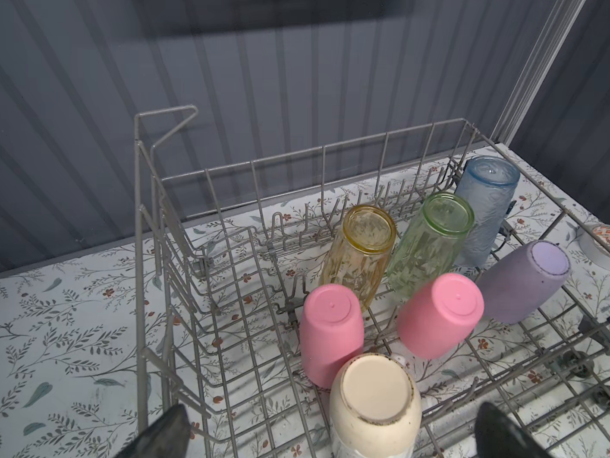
If the gripper needs to retreat from the cream mug, does it go left or right from the camera's viewpoint?
=> left
Could a small leftward step, from the camera's view, help line the gripper up with the pink cup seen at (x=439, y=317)?
=> no
Would cropping away the right half of the photo leave the lilac tumbler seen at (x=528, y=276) in it?
=> no
After rotating the image 180 degrees, does the lilac tumbler appear to the left of the cream mug?
=> yes
